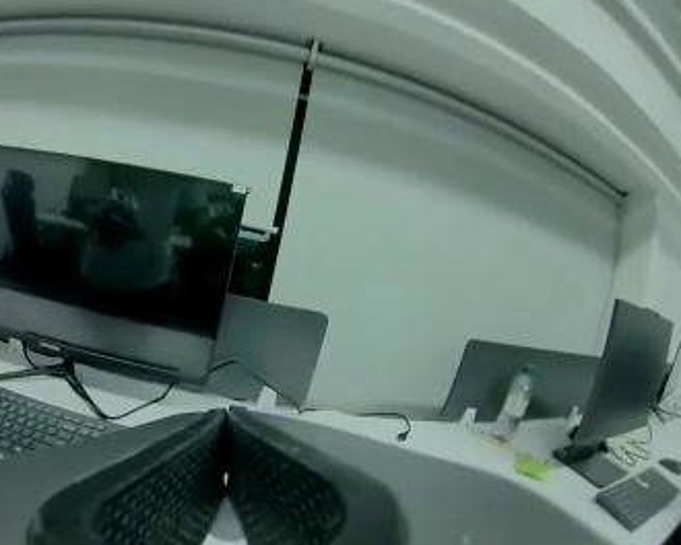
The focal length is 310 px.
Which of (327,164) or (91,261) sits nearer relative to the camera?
(91,261)

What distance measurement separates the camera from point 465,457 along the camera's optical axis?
724mm

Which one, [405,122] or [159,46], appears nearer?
[159,46]

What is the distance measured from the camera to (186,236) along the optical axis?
45.5 cm

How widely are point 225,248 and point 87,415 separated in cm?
38.0

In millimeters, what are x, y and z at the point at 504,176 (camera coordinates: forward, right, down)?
(1183, 641, -348)

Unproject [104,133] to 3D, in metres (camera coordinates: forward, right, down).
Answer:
(0.690, -0.678, -0.427)

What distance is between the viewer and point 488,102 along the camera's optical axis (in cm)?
106.8

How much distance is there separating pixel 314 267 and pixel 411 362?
0.49m

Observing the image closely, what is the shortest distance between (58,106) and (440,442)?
1465 mm

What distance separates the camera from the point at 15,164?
317 millimetres

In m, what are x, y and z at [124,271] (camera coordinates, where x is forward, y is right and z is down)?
(0.426, -0.348, 0.002)

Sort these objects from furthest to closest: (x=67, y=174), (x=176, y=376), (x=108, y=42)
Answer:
(x=108, y=42) → (x=176, y=376) → (x=67, y=174)

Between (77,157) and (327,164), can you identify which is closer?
(77,157)

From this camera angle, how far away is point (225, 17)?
714 mm

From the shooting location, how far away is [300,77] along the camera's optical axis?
2.893 feet

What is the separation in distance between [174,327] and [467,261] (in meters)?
1.01

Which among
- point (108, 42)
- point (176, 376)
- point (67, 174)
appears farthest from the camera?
point (108, 42)

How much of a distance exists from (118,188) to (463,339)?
3.905 ft

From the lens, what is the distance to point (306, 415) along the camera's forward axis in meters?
0.71

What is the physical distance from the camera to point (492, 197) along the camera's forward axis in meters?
1.17

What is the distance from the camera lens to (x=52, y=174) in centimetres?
35.0

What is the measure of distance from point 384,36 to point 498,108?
53.9cm
